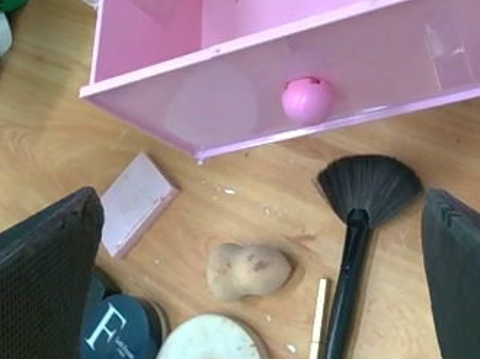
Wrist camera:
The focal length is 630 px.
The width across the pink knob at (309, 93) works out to 1.8 cm.
